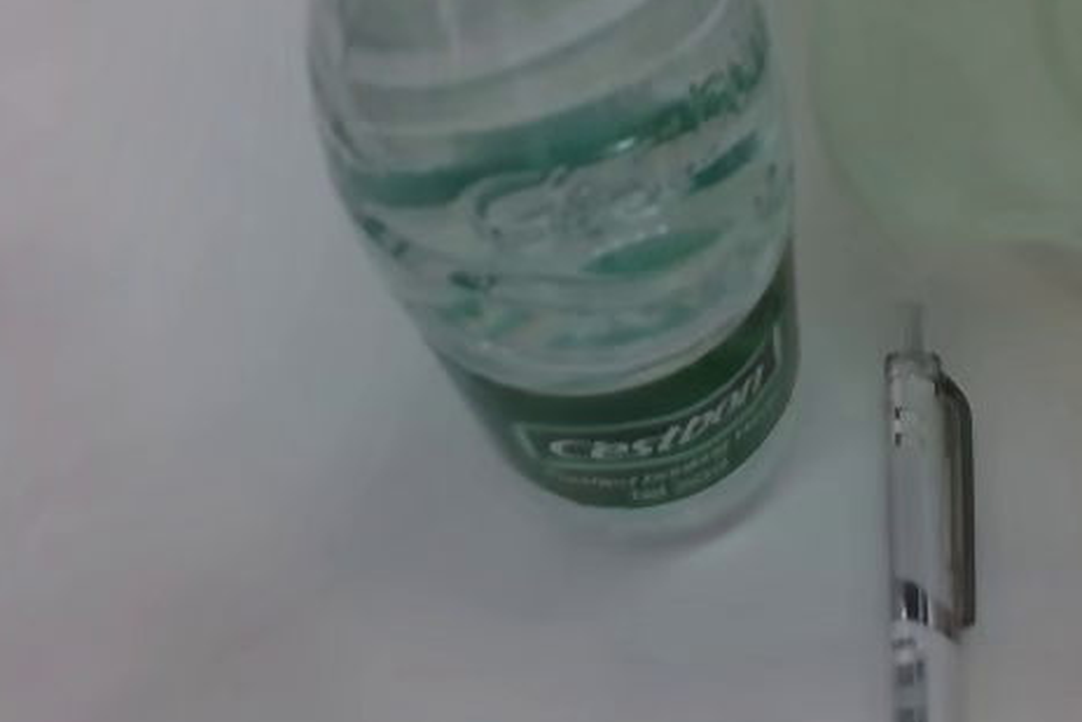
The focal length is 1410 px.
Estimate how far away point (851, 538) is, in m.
0.256
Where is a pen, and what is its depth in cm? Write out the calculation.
Location: (931, 433)
Edges: (889, 551), (973, 549)
Size in the image = √((973 − 889)² + (551 − 549)²) = 84 px
Actual size ≈ 1.5 cm
Distance = focal length × actual size / size in the image = 1410 × 1.5 / 84 = 25.2 cm
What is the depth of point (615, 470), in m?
0.213
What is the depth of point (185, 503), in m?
0.269
